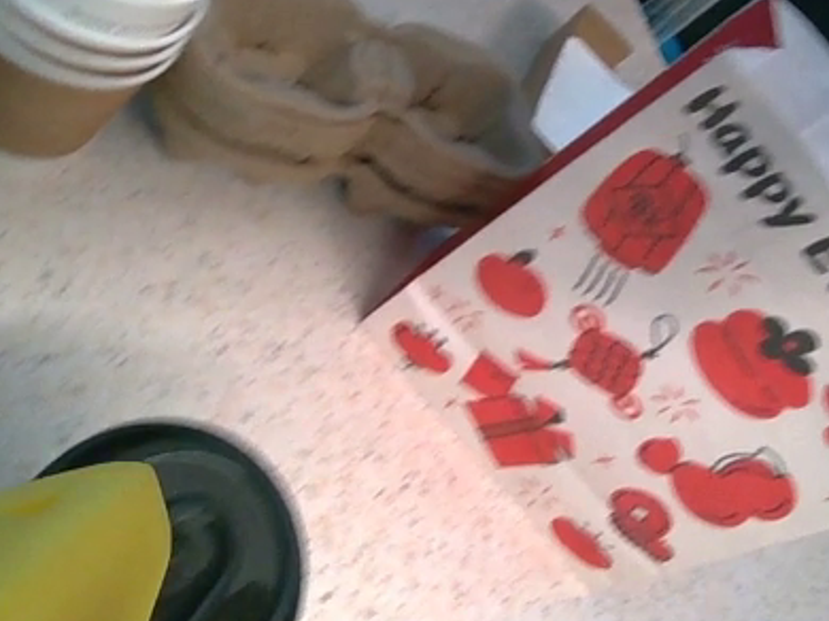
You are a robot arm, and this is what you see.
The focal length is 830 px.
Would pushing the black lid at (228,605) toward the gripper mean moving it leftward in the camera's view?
no
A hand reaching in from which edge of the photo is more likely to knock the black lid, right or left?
left
